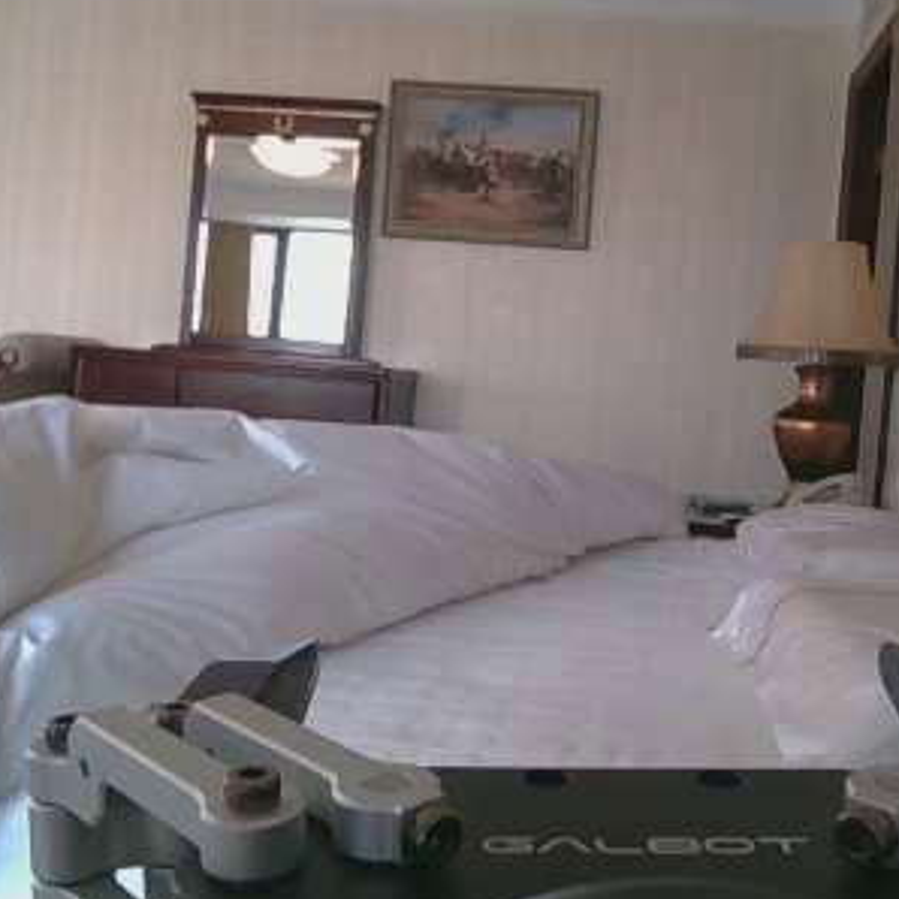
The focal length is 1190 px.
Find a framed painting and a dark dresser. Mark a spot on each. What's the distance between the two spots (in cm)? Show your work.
Framed painting: pixel (490, 161), depth ≈ 450.5 cm
Dark dresser: pixel (263, 384), depth ≈ 411.6 cm
Offset in the image plane ≈ 115.0 cm
Depth offset = 450.5 - 411.6 = 38.9 cm
Distance = sqrt(offset in the image plane^2 + depth offset^2) = sqrt(115.0^2 + 38.9^2) = 121.4 cm
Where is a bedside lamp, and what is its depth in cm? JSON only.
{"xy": [819, 324], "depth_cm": 305.0}
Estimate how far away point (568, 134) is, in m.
4.481
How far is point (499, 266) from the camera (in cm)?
451.9
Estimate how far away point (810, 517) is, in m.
2.282
